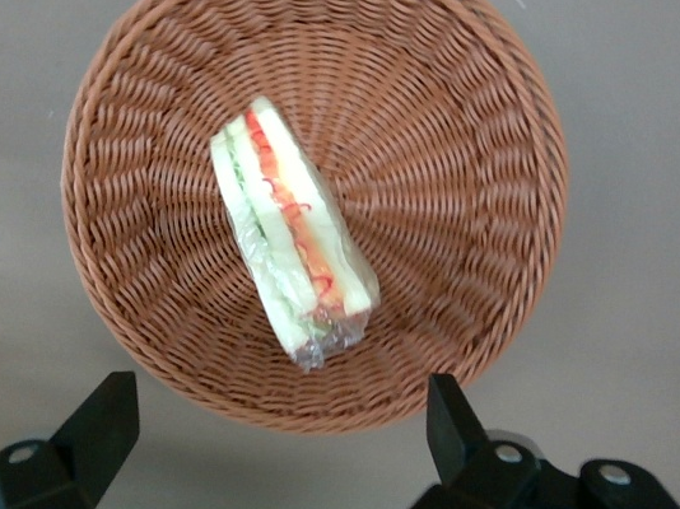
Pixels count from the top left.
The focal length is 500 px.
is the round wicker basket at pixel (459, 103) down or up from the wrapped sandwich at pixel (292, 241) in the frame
up

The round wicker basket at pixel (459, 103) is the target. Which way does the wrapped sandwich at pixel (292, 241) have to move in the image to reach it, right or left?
right

